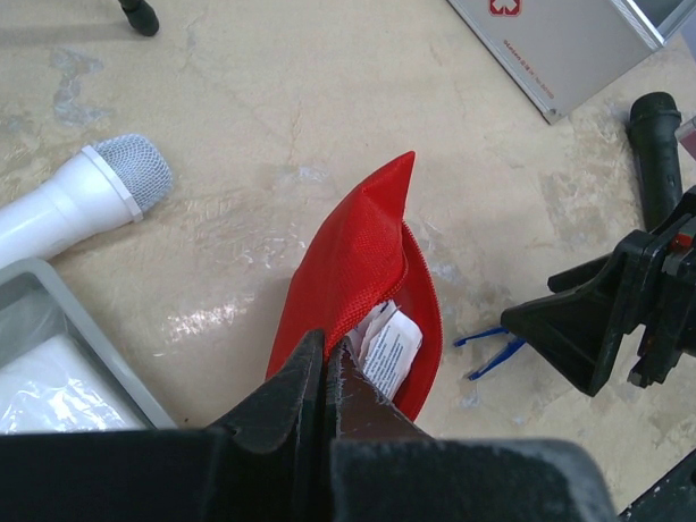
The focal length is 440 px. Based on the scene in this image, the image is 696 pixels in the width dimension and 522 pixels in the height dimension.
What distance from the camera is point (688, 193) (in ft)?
0.858

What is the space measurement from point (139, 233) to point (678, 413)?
0.498m

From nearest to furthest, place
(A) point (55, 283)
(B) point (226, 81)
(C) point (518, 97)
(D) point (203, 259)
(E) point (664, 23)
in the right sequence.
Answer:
(A) point (55, 283)
(D) point (203, 259)
(B) point (226, 81)
(E) point (664, 23)
(C) point (518, 97)

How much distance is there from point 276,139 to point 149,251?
12.5 cm

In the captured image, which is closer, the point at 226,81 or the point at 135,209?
the point at 135,209

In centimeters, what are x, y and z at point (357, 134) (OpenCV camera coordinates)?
(0.7, -10.3, 36.4)

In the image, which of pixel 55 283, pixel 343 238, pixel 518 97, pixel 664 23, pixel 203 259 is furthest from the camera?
pixel 518 97

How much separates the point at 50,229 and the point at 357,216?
0.173 meters

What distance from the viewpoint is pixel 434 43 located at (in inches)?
16.77

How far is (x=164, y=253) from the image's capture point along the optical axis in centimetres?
28.3

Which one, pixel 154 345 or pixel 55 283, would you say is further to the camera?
pixel 154 345

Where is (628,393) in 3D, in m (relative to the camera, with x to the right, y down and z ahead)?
(0.258, 0.122, 0.399)

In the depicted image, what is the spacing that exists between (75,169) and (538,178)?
0.384 metres

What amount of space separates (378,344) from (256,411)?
0.374ft

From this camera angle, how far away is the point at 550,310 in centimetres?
27.8

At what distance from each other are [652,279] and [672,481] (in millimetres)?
287

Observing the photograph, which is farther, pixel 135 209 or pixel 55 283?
pixel 135 209

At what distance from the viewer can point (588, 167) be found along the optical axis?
18.18 inches

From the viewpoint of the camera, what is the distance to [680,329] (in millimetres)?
224

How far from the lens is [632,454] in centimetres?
38.1

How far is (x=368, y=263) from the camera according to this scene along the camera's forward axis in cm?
14.7

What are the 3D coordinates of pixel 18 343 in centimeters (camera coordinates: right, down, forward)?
(-17.5, 4.4, 23.3)

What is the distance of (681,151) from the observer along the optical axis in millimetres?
537
